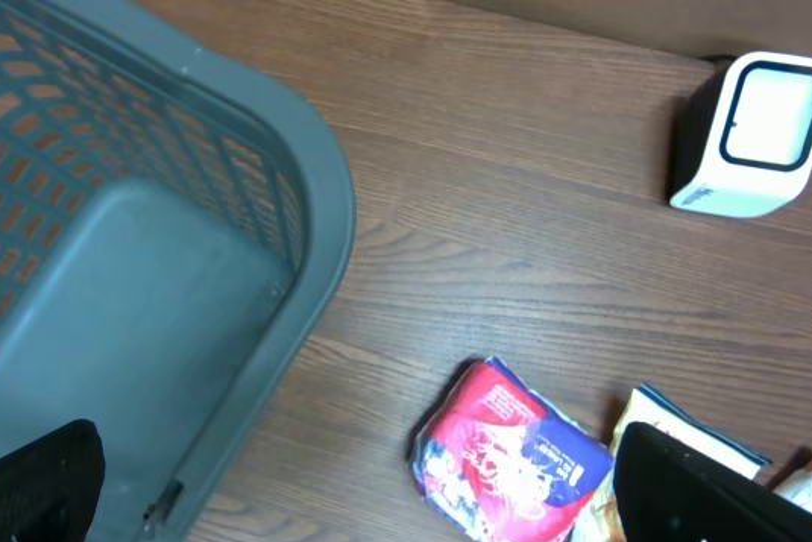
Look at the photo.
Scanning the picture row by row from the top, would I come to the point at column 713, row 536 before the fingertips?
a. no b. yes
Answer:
a. no
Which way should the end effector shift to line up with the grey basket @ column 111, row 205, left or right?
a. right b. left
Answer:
b. left
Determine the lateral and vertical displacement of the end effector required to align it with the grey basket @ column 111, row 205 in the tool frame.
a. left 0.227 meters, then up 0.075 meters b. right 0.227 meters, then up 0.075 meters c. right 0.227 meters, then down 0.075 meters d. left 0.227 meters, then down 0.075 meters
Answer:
d. left 0.227 meters, then down 0.075 meters
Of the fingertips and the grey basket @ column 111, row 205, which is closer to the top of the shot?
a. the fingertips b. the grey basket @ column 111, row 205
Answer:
b. the grey basket @ column 111, row 205
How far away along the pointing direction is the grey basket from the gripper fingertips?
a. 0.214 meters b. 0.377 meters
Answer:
b. 0.377 meters
